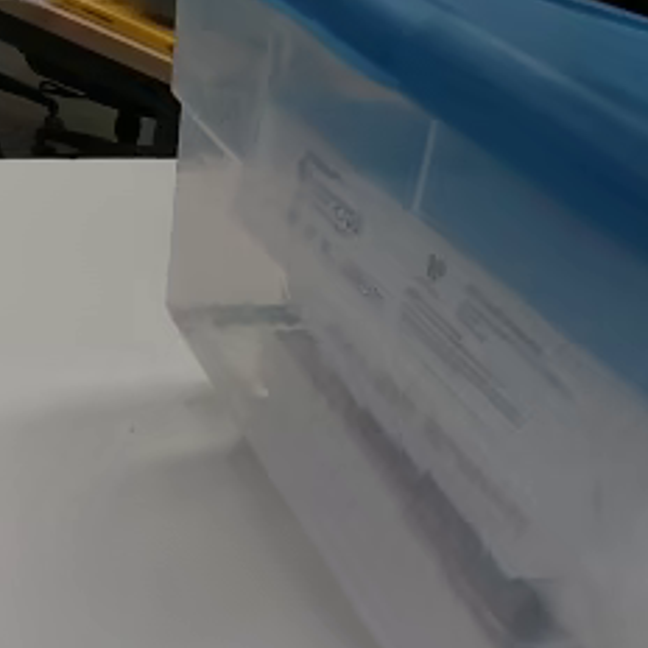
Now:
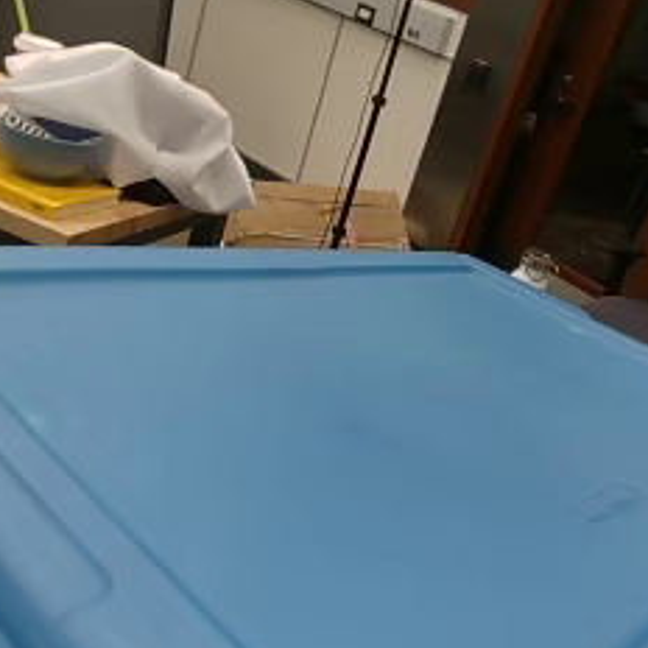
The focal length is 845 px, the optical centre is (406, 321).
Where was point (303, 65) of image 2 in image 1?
out of view
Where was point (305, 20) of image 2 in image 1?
out of view
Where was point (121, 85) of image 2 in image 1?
out of view
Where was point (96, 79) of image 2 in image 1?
out of view
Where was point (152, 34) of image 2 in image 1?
out of view
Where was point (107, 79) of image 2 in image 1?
out of view
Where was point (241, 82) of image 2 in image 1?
out of view
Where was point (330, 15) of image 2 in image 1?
out of view
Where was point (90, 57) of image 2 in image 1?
out of view
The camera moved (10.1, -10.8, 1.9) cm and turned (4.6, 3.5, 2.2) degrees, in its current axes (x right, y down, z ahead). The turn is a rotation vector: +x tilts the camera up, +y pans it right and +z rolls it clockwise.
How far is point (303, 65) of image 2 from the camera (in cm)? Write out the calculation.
Same point in image 1: out of view, so can't triangulate
Depth ~ 409.3 cm
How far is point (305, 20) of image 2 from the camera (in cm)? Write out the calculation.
Same point in image 1: out of view, so can't triangulate
Depth ~ 404.8 cm
